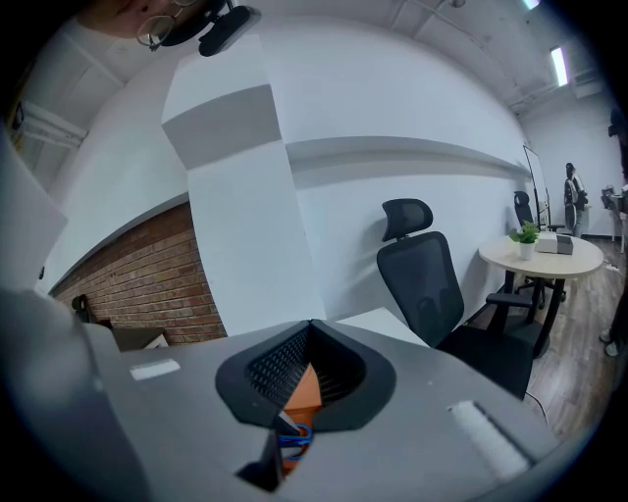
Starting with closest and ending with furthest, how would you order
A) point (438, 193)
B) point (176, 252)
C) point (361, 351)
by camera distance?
point (361, 351), point (176, 252), point (438, 193)

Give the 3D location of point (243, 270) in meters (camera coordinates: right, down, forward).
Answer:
(-0.251, 0.078, 0.509)

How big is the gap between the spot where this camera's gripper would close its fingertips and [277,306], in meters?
0.471

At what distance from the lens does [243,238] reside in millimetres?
499

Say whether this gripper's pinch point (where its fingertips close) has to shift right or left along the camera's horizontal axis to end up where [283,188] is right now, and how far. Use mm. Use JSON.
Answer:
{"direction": "left", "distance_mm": 98}

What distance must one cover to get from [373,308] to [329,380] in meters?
0.811

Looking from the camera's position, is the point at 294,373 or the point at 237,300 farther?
the point at 237,300

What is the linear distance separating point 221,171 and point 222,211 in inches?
6.16

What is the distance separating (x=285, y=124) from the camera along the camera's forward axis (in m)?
0.494

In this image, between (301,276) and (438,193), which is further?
(438,193)

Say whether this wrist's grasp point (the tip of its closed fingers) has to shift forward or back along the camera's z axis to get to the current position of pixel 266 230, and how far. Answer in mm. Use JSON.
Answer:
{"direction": "forward", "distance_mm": 397}

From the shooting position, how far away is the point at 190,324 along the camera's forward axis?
27.15 inches

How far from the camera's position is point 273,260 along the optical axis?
1.688ft

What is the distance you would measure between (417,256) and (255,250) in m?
0.696

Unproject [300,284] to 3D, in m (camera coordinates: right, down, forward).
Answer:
(-0.044, 0.131, 0.529)

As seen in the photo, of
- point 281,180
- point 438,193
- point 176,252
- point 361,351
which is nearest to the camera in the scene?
point 361,351

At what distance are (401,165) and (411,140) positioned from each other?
0.155 m

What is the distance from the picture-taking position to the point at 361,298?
0.757 m

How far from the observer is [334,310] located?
75.0 centimetres

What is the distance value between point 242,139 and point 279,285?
0.555m

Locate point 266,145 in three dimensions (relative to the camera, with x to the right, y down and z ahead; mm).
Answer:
(-173, -385, 475)

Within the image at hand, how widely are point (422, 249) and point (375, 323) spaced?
431 mm

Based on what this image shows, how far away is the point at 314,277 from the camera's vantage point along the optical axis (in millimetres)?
530

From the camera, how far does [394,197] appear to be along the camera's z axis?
0.730 meters

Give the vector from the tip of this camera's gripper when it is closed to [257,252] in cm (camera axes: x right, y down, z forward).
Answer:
(-18.9, -4.0, 40.1)

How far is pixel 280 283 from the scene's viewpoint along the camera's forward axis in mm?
523

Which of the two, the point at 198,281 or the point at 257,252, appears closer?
the point at 257,252
